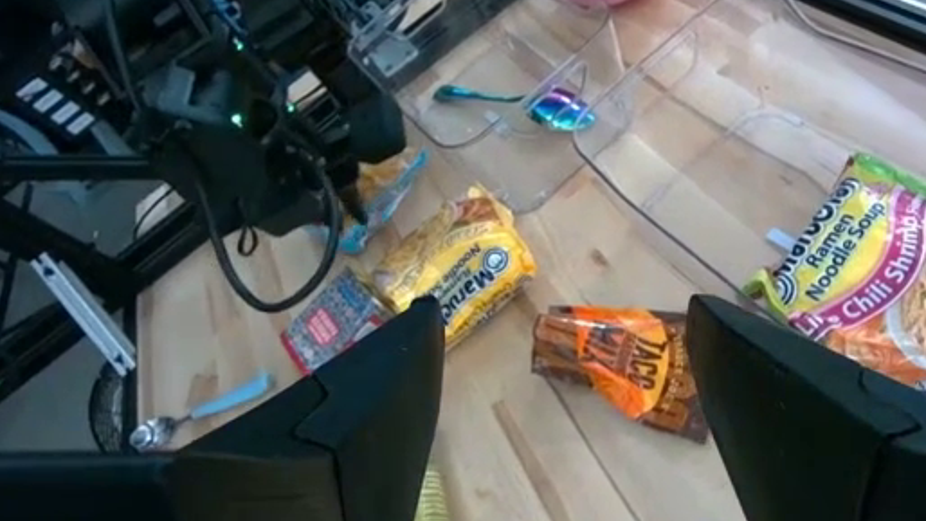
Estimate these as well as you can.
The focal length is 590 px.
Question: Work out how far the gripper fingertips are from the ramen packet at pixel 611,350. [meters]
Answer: The Euclidean distance from the gripper fingertips to the ramen packet at pixel 611,350 is 0.276 m.

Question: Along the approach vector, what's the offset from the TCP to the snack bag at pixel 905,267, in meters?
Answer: The remaining forward travel before the fingers are even with the snack bag at pixel 905,267 is 0.181 m.

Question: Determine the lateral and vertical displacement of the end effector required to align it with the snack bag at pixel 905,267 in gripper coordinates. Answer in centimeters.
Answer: The alignment correction needed for the snack bag at pixel 905,267 in the end effector's frame is 18.8 cm to the right and 6.8 cm down.

